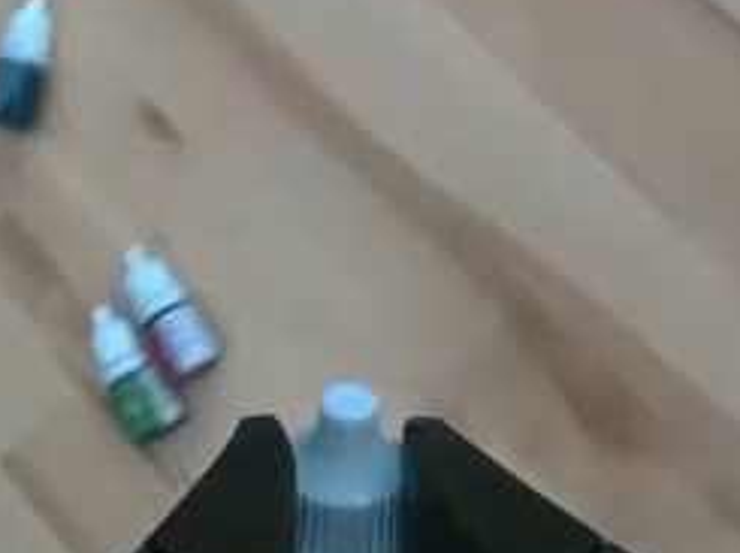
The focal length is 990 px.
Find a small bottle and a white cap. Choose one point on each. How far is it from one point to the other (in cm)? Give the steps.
Small bottle: pixel (176, 336), depth ≈ 32.4 cm
White cap: pixel (116, 346), depth ≈ 33.2 cm
Gap in the image plane ≈ 2.1 cm
Depth gap = 33.2 - 32.4 = 0.8 cm
Straight-line distance = √(gap in the image plane² + depth gap²) = √(2.1² + 0.8²) = 2.2 cm
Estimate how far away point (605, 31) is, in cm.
30.3
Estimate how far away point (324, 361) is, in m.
0.325
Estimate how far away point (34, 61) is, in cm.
34.0
